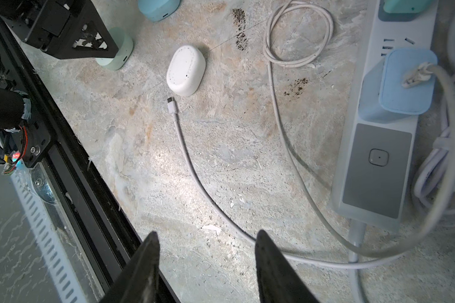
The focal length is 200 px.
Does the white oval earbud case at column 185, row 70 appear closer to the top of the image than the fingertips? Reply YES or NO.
YES.
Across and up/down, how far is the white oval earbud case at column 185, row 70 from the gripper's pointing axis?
Left: 0.022 m, up: 0.035 m.
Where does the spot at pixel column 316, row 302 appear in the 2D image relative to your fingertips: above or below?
Below.
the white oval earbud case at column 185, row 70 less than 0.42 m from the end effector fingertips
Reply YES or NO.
YES.
